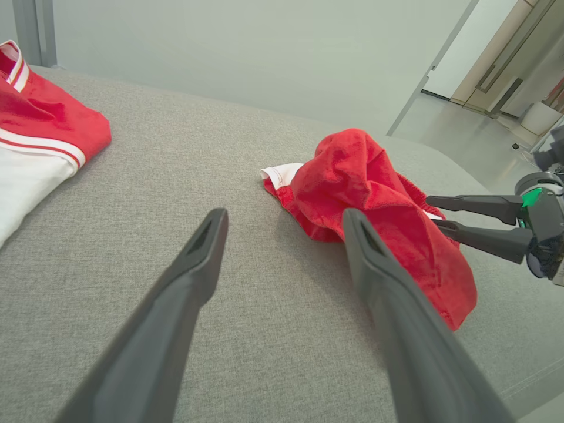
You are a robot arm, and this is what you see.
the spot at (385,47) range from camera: 74cm
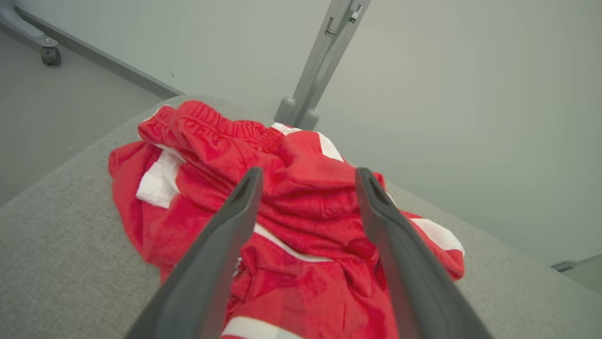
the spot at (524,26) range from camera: 35cm
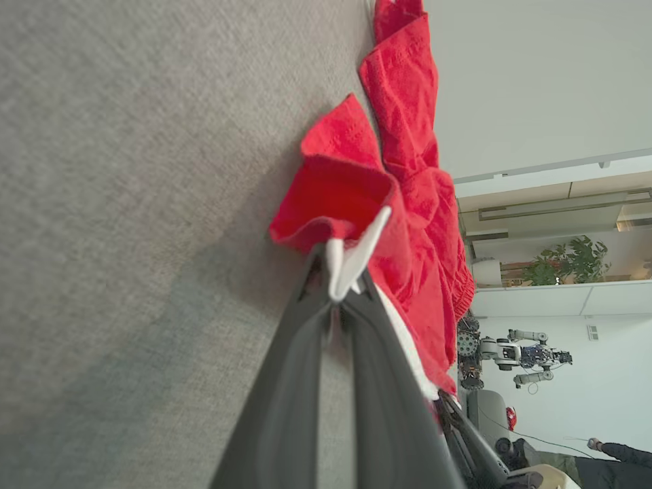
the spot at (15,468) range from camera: 7cm
